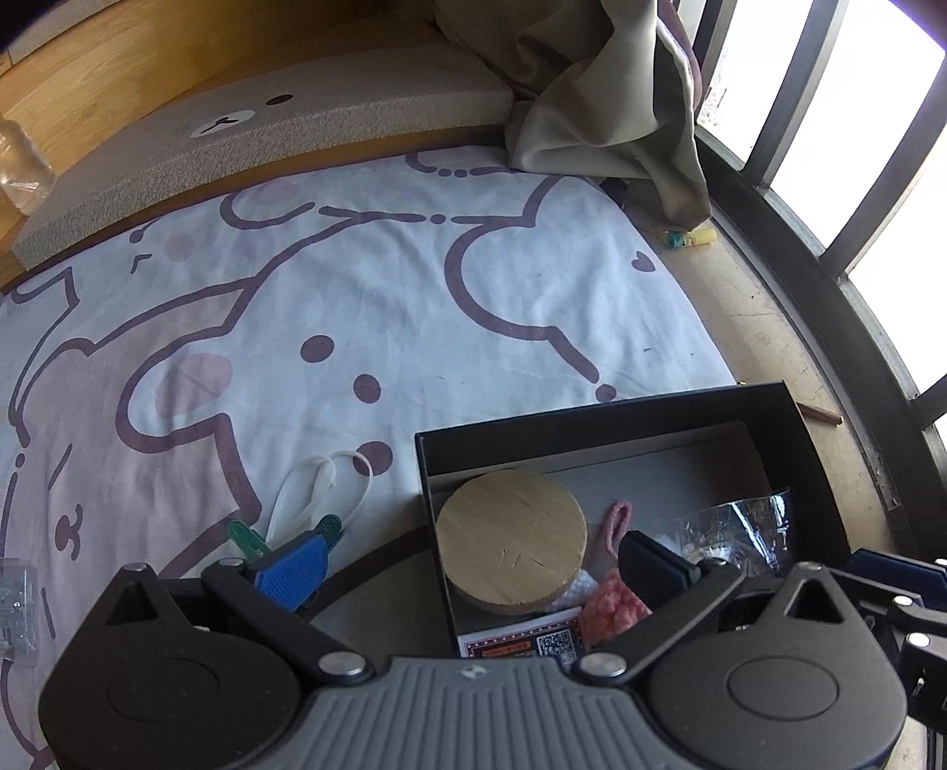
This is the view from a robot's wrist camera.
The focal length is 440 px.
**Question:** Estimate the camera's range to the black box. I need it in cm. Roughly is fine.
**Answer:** 24 centimeters, roughly.

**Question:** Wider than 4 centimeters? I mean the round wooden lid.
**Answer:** yes

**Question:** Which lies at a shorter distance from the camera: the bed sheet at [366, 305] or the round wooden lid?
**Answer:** The round wooden lid is nearer.

